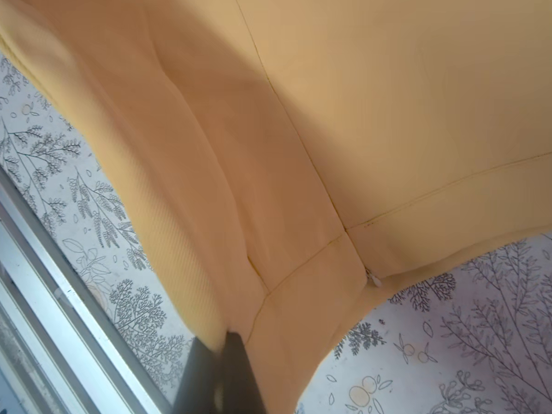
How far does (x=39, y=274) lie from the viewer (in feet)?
0.771

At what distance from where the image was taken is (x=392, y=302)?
9.17 inches

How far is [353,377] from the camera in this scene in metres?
0.232

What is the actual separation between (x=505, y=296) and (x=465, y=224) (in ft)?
0.162

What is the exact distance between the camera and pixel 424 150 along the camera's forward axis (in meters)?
0.221

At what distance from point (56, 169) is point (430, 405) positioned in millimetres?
320

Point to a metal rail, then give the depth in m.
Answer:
[30, 253], 0.236 m

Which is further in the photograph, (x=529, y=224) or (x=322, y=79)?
(x=529, y=224)

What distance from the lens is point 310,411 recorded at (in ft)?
0.759

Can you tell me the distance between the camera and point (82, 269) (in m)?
0.236

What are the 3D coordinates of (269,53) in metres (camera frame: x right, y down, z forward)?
(-0.005, -0.095, 0.200)

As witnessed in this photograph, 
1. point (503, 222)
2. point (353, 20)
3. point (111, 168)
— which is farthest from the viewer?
point (503, 222)

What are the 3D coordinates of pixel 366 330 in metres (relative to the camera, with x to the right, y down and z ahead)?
(0.057, 0.076, 0.233)

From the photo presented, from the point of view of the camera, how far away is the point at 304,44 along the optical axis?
7.92 inches

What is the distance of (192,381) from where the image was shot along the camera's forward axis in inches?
2.94

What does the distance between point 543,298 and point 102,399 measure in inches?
12.16

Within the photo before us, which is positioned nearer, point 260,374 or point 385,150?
point 260,374
